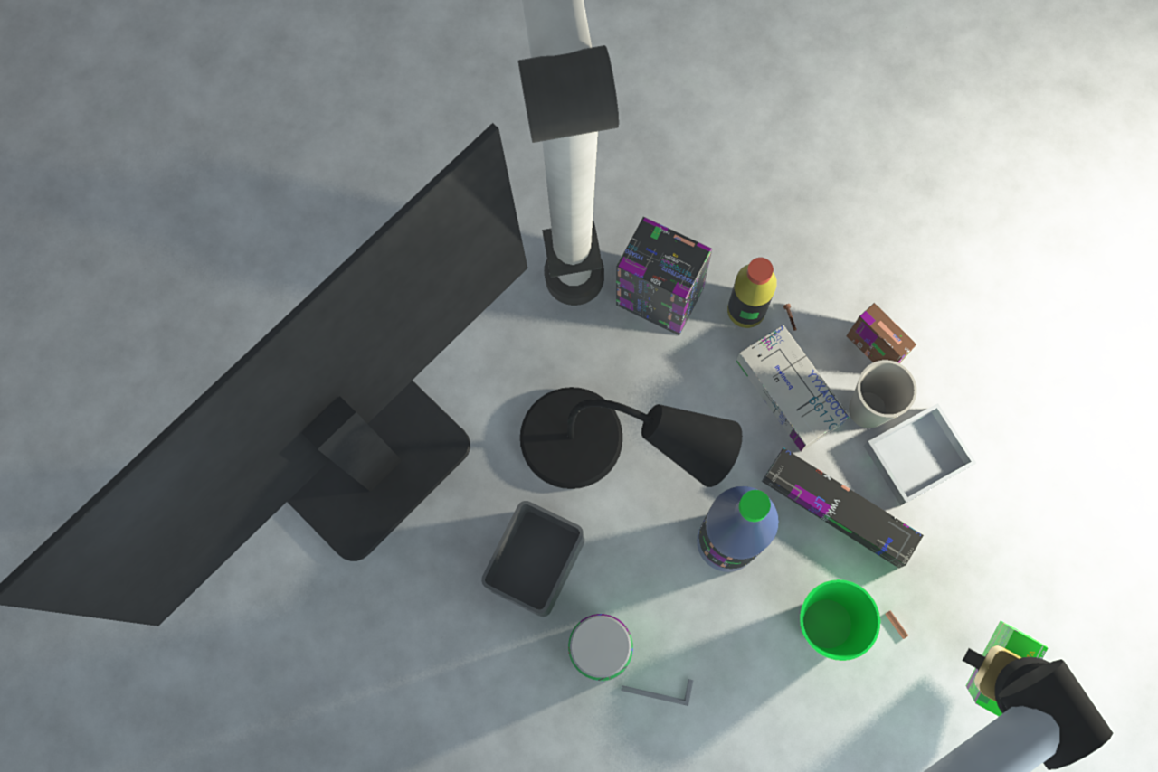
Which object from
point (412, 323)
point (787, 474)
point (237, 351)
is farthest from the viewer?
point (237, 351)

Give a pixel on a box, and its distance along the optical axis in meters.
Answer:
(661, 275), 1.383 meters

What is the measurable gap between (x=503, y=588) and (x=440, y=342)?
0.322 meters

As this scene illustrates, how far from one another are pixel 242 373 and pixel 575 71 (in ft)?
1.318

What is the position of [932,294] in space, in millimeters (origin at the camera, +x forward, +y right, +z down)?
(1523, 461, -120)

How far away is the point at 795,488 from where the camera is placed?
142.7 cm

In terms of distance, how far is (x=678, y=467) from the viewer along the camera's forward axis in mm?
1475

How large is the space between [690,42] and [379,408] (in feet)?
2.272

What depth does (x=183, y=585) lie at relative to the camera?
127.3 centimetres

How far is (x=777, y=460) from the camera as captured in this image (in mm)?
1437

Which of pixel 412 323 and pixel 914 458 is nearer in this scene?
pixel 412 323

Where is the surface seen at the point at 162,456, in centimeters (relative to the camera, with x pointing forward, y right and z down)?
(100.5, -35.9, 6.1)

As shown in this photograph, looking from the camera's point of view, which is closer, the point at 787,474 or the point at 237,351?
the point at 787,474

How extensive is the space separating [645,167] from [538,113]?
0.766 meters

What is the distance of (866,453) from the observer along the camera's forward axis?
1.473m

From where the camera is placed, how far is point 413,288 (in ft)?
3.838

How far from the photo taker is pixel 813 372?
145.8 centimetres

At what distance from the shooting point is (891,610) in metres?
1.423
